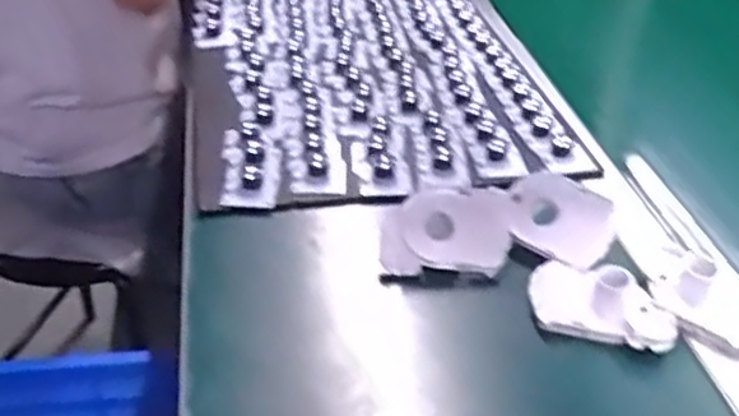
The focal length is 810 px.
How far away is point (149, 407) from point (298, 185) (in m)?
0.278

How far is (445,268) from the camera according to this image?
61.8 centimetres

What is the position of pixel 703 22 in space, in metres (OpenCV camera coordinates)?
(0.615, -0.341, 1.469)

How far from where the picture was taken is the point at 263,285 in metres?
0.600

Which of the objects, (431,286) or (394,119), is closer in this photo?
(431,286)

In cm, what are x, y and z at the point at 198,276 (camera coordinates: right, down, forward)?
(-12.8, 5.1, 61.1)

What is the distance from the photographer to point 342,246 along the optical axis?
63.9cm

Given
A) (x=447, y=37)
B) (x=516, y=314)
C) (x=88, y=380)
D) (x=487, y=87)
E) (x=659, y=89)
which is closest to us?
(x=516, y=314)

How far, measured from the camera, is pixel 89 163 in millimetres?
1003

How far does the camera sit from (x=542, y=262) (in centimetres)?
61.4

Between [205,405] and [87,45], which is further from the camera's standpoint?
[87,45]

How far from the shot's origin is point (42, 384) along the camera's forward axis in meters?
0.757

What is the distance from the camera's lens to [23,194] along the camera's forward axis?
3.463 ft

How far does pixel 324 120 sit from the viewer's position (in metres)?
0.770

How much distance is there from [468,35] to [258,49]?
0.241 m

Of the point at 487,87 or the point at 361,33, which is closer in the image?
the point at 487,87

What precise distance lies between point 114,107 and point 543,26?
0.898 m

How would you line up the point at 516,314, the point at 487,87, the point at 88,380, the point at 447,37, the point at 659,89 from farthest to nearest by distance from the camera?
the point at 659,89
the point at 447,37
the point at 487,87
the point at 88,380
the point at 516,314

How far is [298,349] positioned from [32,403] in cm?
35.6

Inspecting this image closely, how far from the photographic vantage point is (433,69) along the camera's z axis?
86.9 centimetres

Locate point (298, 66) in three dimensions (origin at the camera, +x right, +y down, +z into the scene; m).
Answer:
(-0.074, -0.147, 0.848)

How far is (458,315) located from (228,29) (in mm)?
492

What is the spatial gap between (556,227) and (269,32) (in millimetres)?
443
